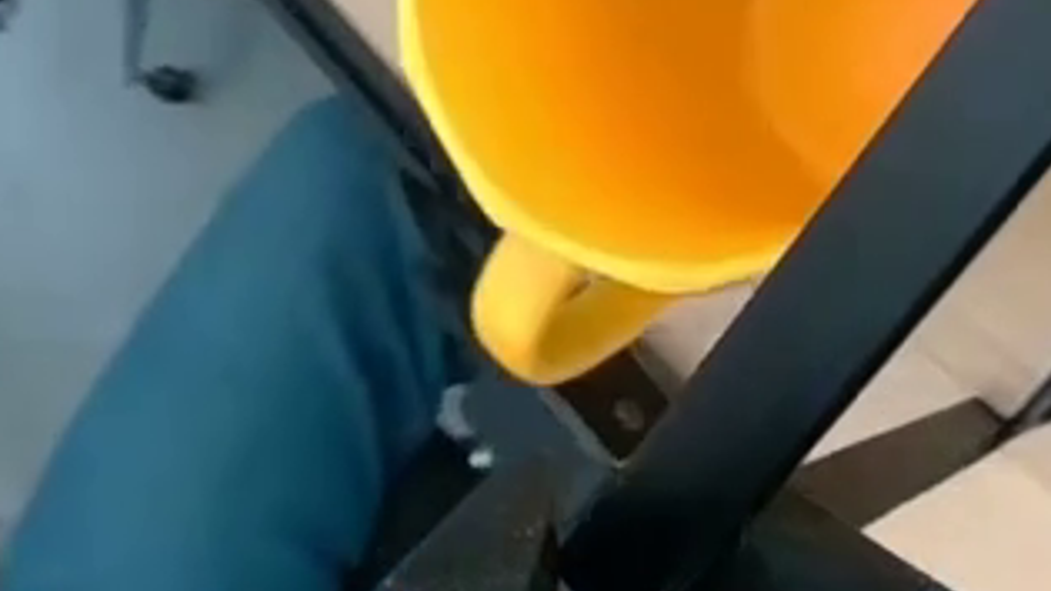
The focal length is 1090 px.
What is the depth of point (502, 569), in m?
0.077
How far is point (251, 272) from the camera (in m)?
0.507
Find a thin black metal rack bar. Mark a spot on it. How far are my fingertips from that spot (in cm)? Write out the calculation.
Where the fingertips would meet: pixel (644, 484), depth: about 10.9 cm
Thin black metal rack bar: pixel (935, 115), depth: about 7.8 cm
Forward = object depth - fingertip depth = 7.8 - 10.9 = -3.1 cm
Right of the fingertips: about 1.8 cm
Down from the fingertips: about -3.2 cm
Straight-line distance = sqrt(forward^2 + right^2 + down^2) = sqrt((-3.1)^2 + 1.8^2 + (-3.2)^2) = 4.8 cm
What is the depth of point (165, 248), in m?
1.534
